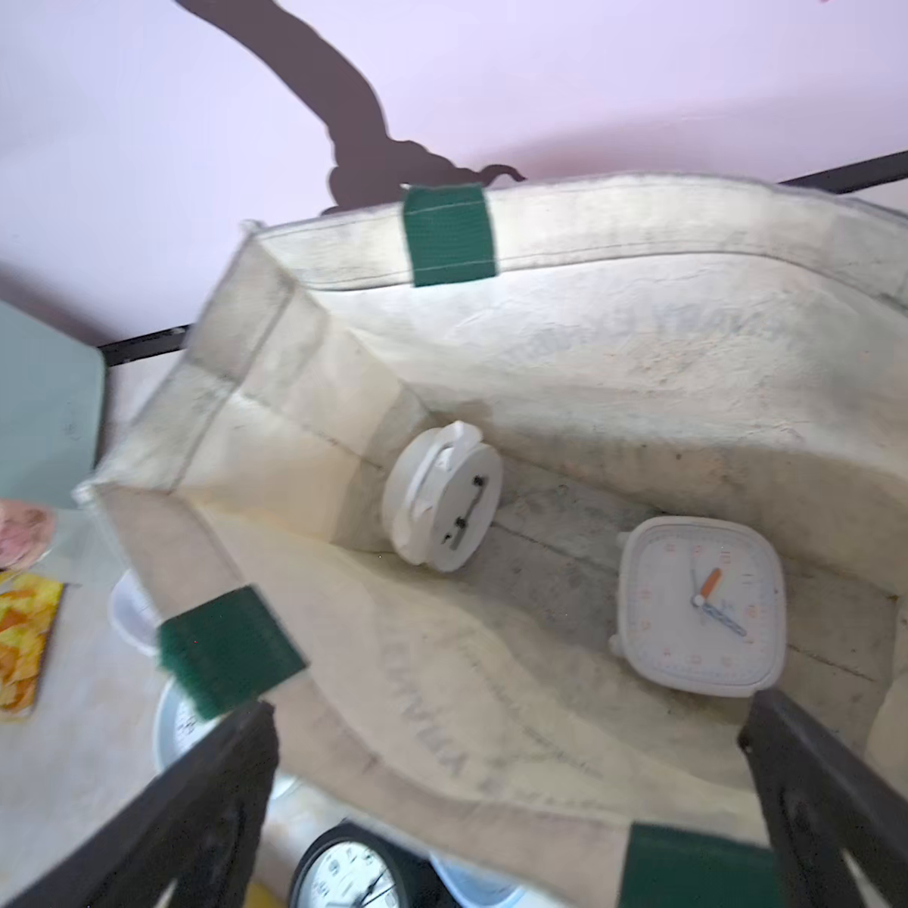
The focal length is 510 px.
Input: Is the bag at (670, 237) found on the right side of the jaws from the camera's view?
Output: yep
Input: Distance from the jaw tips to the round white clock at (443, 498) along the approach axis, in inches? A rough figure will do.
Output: ~8 inches
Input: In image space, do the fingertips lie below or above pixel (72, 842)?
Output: above
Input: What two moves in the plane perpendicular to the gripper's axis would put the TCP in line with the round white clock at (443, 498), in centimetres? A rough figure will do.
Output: 5 centimetres to the left; 9 centimetres down
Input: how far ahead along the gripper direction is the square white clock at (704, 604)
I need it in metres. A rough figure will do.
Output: ~0.16 metres
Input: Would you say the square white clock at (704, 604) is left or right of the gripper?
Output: right
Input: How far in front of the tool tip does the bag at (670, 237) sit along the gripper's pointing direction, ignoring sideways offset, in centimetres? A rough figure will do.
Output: ~15 centimetres
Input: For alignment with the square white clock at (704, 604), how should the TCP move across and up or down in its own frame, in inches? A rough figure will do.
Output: 4 inches to the right; 5 inches down
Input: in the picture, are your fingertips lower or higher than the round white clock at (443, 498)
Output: lower
